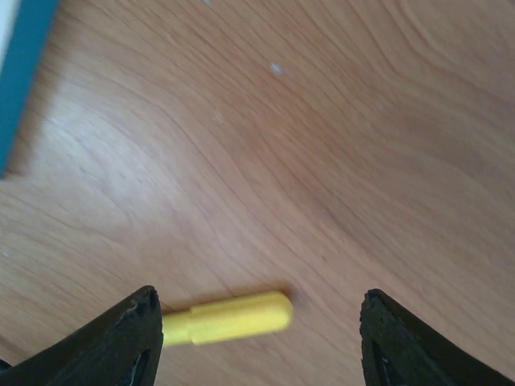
Along the approach vector, what's the offset from the TCP to the small yellow-handled screwdriver at [265, 313]?
4.7 cm
What left-right and up-down translation of the end effector aligns it with the small yellow-handled screwdriver at [265, 313], leaving depth alone?
Right 0.2 cm; down 6.0 cm
